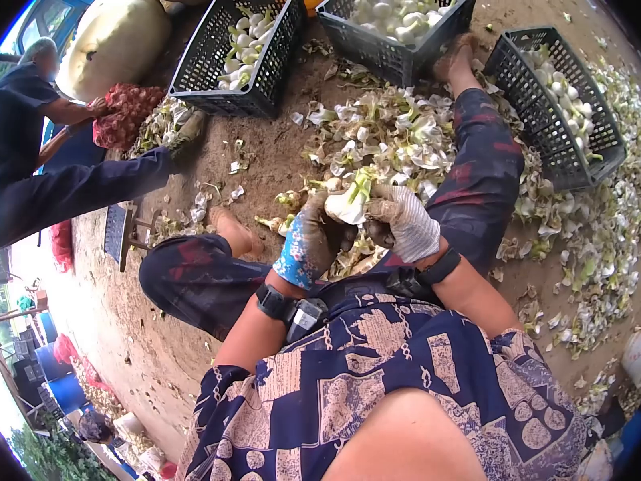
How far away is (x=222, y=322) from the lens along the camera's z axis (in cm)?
35.2

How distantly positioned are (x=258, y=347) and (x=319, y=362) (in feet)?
0.382

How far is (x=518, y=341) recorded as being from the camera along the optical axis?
0.717 feet

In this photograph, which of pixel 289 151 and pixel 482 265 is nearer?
pixel 482 265

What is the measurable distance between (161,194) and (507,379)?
1.157 m

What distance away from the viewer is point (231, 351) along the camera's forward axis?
303mm

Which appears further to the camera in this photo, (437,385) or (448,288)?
(448,288)

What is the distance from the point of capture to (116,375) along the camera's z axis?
1241 mm

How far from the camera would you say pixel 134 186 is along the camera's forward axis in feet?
2.025

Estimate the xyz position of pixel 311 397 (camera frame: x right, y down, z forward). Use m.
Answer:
(-0.008, 0.139, 0.186)

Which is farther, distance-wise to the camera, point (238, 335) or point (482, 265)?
point (482, 265)

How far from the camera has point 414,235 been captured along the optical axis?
27.9cm

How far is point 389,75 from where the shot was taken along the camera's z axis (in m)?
0.572

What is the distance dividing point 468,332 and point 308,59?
0.843 metres

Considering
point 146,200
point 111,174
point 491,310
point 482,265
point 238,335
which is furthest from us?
point 146,200

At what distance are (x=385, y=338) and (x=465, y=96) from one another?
55.9 centimetres

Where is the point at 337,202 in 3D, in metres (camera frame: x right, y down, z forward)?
(0.022, -0.049, 0.312)

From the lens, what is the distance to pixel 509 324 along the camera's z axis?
9.90 inches

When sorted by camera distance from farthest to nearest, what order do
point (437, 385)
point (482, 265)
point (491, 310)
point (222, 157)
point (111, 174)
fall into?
1. point (222, 157)
2. point (111, 174)
3. point (482, 265)
4. point (491, 310)
5. point (437, 385)

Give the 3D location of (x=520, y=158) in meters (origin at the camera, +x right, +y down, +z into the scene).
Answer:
(0.358, -0.148, 0.313)

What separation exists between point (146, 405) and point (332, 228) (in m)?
1.983

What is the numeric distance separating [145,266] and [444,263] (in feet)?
1.471

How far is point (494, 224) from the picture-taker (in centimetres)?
35.1
